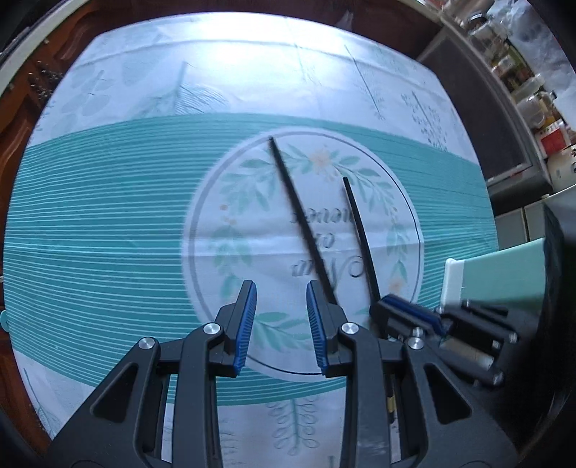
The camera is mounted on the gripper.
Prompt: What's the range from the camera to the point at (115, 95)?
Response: 14.9 cm

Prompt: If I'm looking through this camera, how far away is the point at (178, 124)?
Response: 15.7 cm

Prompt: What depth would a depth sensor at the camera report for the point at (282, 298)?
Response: 14.5 cm

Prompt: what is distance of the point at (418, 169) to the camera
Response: 20.6 cm

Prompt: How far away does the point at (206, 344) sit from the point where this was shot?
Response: 6.9 cm

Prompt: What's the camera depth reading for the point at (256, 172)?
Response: 16.2 cm

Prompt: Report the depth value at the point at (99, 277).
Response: 11.8 cm

